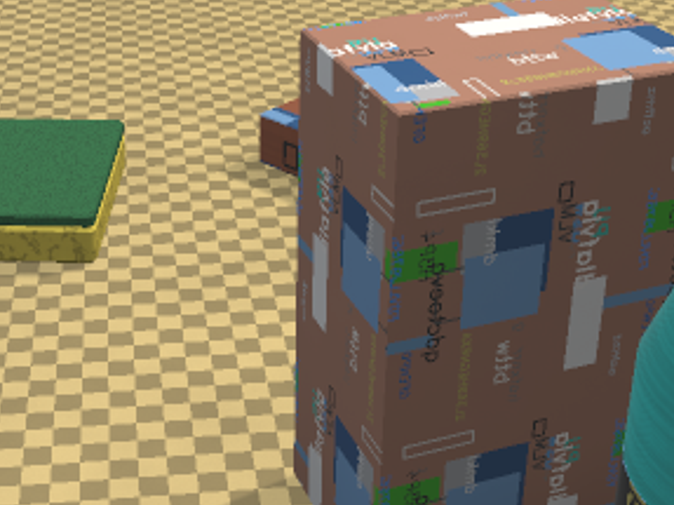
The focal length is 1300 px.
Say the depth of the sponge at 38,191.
56 cm

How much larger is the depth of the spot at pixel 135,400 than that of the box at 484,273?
13 cm

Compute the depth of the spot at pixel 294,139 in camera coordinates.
63 cm

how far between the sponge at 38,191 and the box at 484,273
27 cm

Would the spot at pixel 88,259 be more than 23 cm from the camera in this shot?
yes

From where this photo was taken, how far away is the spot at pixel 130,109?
70 cm

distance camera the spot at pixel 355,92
34 cm

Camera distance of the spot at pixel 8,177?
57 cm

